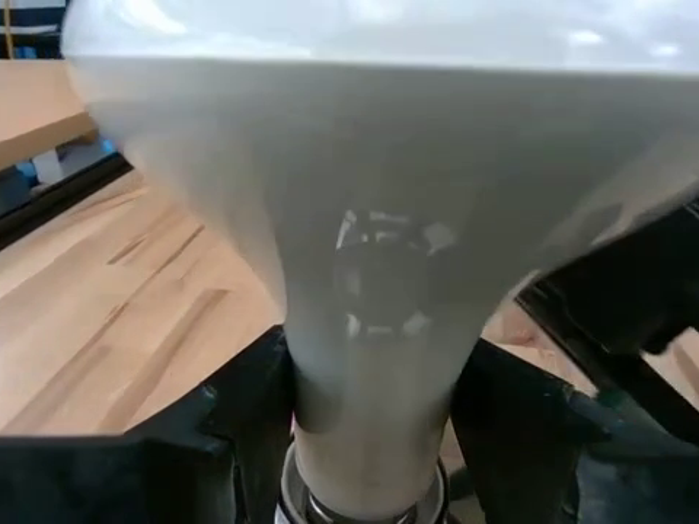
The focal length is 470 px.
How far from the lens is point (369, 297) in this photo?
0.208 feet

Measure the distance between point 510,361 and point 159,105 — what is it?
0.069 metres

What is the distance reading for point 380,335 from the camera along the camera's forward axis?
0.223 feet

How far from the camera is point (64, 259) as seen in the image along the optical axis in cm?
39.2

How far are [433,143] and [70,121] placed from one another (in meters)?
0.717

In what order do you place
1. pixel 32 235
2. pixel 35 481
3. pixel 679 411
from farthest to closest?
pixel 32 235, pixel 679 411, pixel 35 481

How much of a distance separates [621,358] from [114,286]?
1.100 ft

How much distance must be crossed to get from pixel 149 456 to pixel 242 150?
3.2 centimetres

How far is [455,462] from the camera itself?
191 millimetres

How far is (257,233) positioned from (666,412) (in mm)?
136

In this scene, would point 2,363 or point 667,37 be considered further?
point 2,363

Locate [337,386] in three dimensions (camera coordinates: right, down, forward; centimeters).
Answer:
(-0.2, 2.1, 7.9)

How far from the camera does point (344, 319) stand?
2.65 inches

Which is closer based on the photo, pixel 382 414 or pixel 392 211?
pixel 392 211

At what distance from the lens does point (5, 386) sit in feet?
0.849

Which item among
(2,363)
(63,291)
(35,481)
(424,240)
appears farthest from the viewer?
(63,291)

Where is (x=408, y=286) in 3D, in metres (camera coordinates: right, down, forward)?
(0.007, 0.003, 0.062)

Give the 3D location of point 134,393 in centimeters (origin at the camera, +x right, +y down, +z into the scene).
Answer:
(-12.2, 7.5, 25.7)

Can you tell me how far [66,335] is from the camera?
0.990ft

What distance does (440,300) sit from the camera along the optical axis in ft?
0.211

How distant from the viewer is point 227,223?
0.062 metres

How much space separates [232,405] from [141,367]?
0.241 metres

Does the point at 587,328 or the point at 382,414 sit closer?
the point at 382,414
